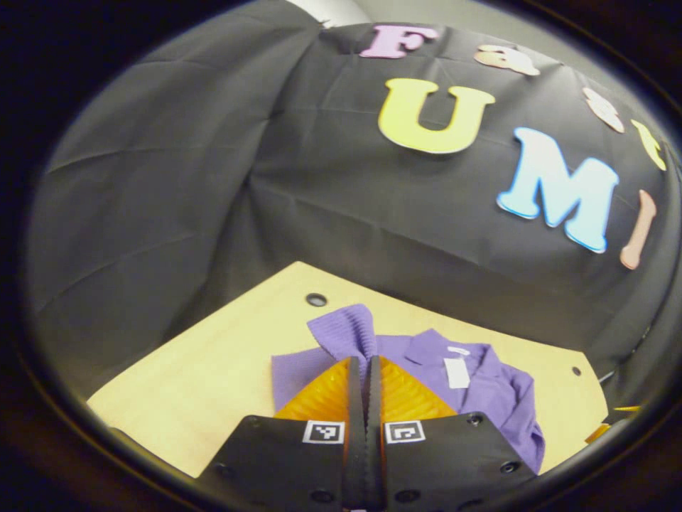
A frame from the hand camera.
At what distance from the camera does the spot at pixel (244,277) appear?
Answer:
106.2 centimeters
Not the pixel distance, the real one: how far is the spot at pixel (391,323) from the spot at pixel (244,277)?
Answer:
80.4 centimeters
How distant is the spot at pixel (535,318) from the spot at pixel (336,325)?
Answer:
74.8 centimeters
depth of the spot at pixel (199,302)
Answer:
96.1 centimeters
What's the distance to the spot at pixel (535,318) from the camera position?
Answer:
52.0 centimeters
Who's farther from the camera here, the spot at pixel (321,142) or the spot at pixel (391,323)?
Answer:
The spot at pixel (321,142)
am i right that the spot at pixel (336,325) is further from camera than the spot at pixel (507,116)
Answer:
Nope
